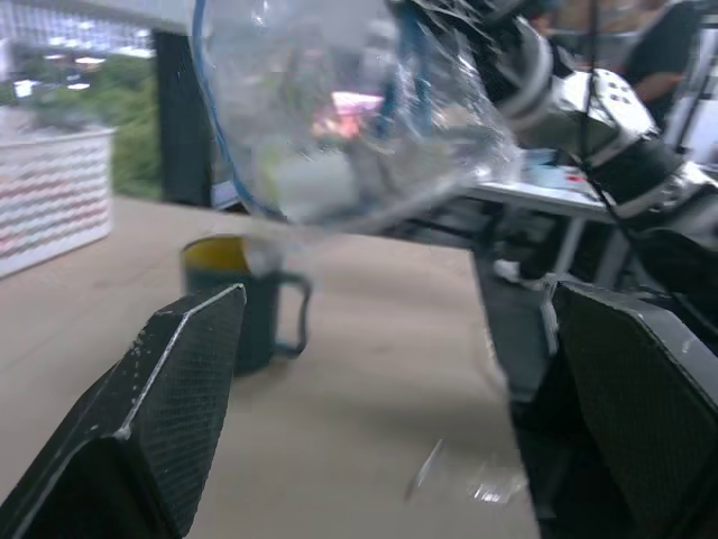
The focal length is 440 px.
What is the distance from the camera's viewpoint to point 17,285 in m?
0.43

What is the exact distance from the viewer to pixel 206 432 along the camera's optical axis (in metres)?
0.08

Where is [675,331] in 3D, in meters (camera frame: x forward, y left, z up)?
(0.069, -0.050, -0.009)

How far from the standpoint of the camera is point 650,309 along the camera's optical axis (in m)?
0.07

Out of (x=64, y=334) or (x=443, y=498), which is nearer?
(x=443, y=498)

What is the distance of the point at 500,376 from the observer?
1.254 ft

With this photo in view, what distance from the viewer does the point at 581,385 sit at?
8.6cm

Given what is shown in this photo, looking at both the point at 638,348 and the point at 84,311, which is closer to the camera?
the point at 638,348

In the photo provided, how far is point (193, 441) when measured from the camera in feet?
0.23

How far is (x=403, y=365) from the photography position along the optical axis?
1.254 ft

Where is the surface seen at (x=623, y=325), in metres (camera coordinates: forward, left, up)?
(0.075, -0.045, -0.009)

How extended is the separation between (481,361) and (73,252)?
0.47 metres

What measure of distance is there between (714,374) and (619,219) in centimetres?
32.7

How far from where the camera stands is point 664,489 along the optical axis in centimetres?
6.4

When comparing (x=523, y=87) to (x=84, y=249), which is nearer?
(x=523, y=87)

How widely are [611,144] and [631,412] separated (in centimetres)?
31.0

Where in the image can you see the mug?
(252, 301)

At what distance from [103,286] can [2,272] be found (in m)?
0.10
